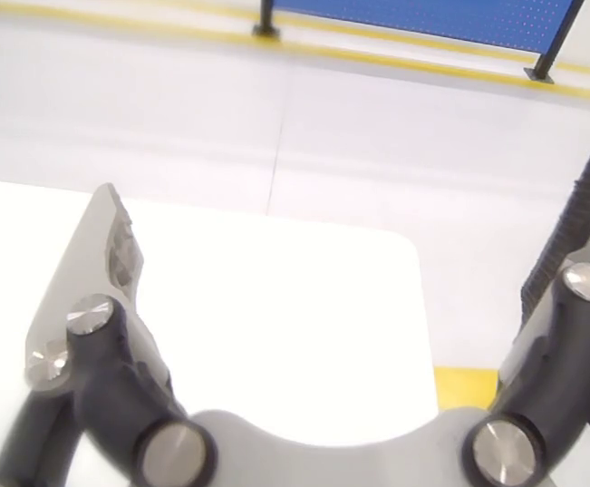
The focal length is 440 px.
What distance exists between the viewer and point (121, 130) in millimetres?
1512

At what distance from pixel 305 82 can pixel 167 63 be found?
56.7cm

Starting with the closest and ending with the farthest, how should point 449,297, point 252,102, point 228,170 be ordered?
1. point 449,297
2. point 228,170
3. point 252,102

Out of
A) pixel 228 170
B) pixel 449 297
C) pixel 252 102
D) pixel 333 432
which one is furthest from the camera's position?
pixel 252 102

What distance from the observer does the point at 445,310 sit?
3.849ft

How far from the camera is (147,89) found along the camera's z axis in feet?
5.41

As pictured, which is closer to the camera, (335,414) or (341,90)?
(335,414)

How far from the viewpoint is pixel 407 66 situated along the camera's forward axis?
1.88 meters

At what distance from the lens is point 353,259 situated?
0.47 m

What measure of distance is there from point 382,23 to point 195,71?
91.9cm

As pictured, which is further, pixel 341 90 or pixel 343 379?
pixel 341 90

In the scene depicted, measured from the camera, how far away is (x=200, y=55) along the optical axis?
1803 millimetres

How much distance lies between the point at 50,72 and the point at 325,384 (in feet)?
5.82

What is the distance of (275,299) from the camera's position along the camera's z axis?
435 mm

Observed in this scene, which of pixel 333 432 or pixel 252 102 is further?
pixel 252 102

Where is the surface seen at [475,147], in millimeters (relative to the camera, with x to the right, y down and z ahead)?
(693, -361, 1590)

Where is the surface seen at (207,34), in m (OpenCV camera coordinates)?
(-0.409, -0.939, 1.908)

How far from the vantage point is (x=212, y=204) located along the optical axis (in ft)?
4.39

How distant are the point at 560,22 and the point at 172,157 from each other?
1877mm

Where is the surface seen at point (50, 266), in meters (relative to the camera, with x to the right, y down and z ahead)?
(-0.226, 0.019, 0.442)

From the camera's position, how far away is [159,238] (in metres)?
0.47

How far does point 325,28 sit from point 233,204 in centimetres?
116.1
